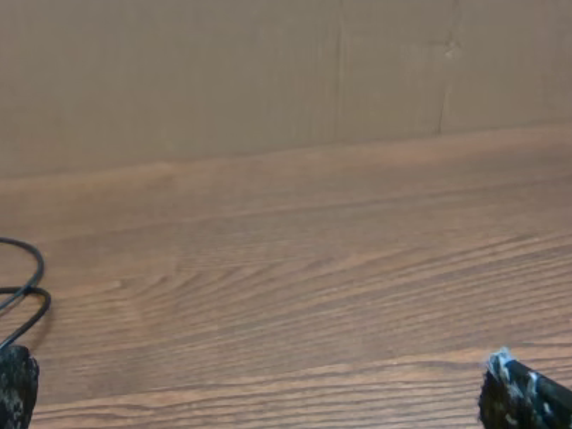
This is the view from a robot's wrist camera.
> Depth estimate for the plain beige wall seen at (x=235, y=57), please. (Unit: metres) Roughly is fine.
0.56 m.
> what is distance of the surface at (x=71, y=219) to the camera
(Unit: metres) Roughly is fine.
0.49 m.
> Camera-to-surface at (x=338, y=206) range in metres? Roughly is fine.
0.49 m.
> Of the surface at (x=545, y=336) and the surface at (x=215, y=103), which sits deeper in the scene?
The surface at (x=215, y=103).
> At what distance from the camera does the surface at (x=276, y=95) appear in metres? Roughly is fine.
0.59 m.
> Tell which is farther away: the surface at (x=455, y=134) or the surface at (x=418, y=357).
The surface at (x=455, y=134).
